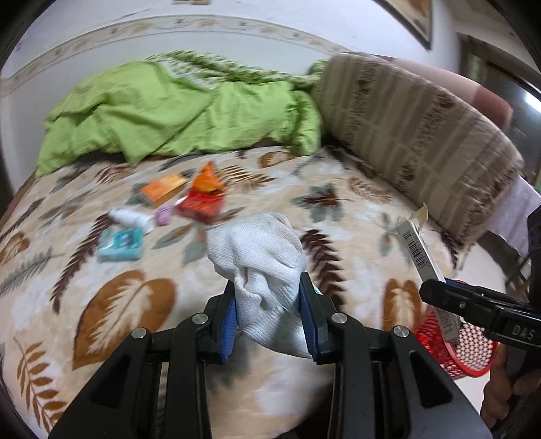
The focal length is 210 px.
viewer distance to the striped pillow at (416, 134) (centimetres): 43.6
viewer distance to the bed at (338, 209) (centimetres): 42.6
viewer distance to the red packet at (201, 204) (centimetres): 35.0
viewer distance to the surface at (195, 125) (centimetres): 57.6
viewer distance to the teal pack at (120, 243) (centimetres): 25.2
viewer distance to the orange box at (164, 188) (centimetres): 36.9
